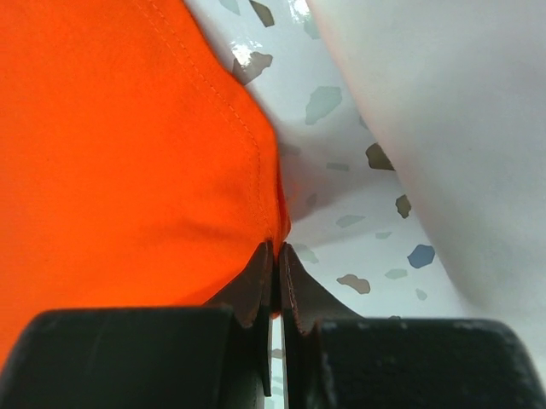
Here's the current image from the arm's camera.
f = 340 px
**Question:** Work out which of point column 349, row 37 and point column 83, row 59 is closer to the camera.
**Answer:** Point column 349, row 37.

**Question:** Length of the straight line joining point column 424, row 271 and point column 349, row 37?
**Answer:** Approx. 12.9 centimetres.

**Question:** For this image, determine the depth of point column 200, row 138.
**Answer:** Approx. 16.4 centimetres.

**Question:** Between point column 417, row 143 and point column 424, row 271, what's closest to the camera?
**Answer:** Point column 417, row 143.

